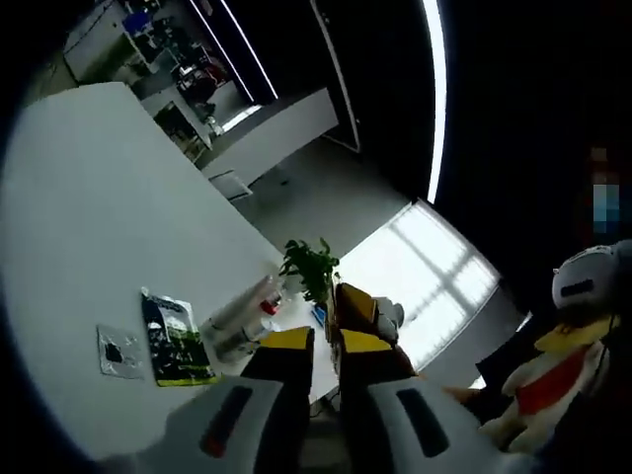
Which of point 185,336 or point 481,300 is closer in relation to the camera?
point 185,336

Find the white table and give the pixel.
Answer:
[89, 217]

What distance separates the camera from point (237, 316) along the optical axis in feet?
1.080

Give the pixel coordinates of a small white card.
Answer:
(120,353)

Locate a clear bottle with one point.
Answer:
(242, 321)

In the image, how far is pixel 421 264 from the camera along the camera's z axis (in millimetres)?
2466

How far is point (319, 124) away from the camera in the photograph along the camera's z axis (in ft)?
9.834

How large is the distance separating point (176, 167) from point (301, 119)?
2571 mm

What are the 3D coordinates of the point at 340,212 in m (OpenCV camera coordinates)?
(0.302, -0.357, 3.118)

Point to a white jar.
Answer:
(388,314)

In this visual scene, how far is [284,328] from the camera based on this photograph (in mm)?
717

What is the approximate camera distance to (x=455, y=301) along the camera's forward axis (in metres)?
2.086

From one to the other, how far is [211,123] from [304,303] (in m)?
4.981

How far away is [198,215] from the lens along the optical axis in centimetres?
65.9

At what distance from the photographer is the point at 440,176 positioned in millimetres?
2018

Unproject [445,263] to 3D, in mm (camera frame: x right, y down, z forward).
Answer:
(1641, 347, 2357)

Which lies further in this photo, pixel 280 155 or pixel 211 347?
pixel 280 155

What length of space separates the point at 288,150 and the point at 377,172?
1519 mm

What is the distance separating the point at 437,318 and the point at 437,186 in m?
1.580

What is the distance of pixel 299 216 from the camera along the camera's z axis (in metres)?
3.244

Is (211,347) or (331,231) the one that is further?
(331,231)

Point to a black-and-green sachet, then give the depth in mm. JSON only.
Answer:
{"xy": [178, 341], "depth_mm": 240}

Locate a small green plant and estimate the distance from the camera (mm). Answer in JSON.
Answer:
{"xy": [311, 265], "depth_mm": 1100}
